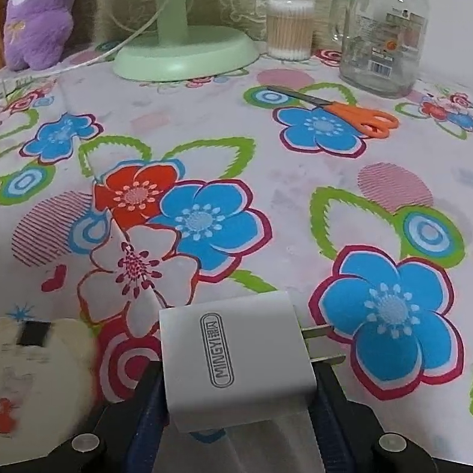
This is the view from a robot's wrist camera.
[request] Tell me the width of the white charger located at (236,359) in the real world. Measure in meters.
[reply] My estimate is 0.044 meters.
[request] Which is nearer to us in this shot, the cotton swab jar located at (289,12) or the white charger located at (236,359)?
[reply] Should be the white charger.
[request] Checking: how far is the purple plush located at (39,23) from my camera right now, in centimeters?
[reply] About 36.2 centimeters from the camera.
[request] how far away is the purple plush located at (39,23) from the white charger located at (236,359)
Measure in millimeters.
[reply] It comes to 528 millimeters.
